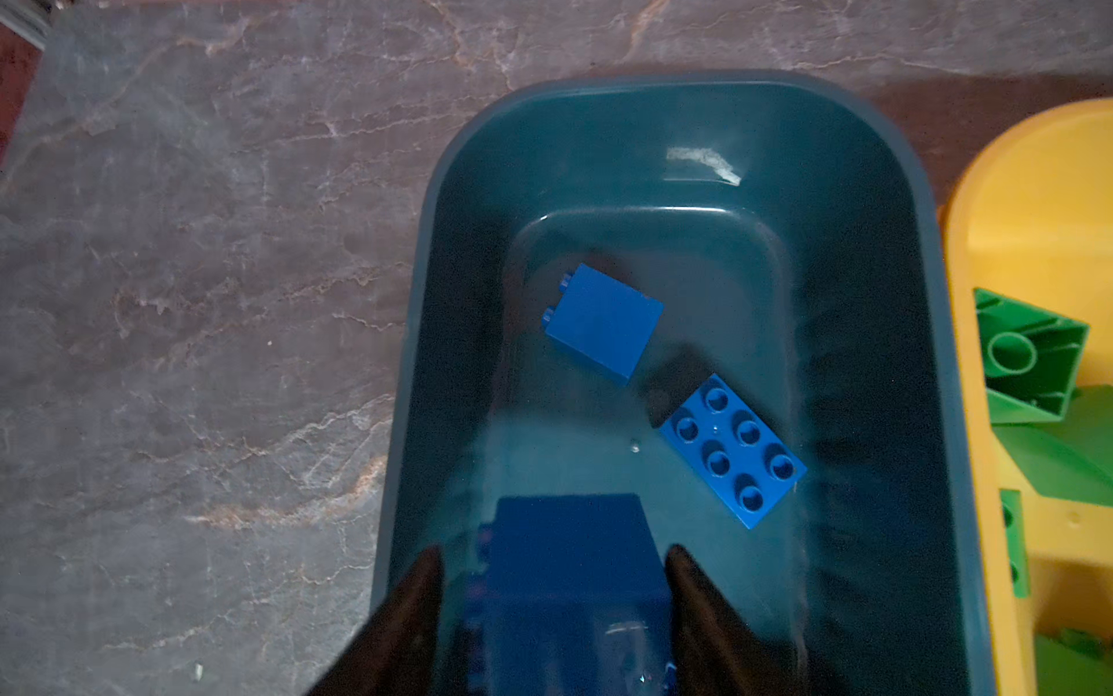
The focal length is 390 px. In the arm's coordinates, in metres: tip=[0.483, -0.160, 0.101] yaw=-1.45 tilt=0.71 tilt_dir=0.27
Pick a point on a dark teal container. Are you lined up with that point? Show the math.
Dark teal container: at (422, 241)
Where the gripper would land, going straight down: (572, 512)
Error right in the picture ≈ -0.047 m
Error up in the picture ≈ 0.093 m
Picture right, in the arm's axes = (cos(yaw), sin(yaw)) = (cos(-1.45), sin(-1.45)) = (0.121, -0.993)
Picture up, in the arm's axes = (-sin(yaw), cos(yaw)) = (0.993, 0.121)
Move = error right × picture right + error up × picture up = -0.047 × (0.121, -0.993) + 0.093 × (0.993, 0.121) = (0.087, 0.058) m
Target = tip + move = (0.483, -0.160) + (0.087, 0.058) = (0.570, -0.102) m
Distance to move = √(0.087² + 0.058²) = 0.105 m
Lined up (within 0.02 m)? 0.105 ≥ 0.02, so no
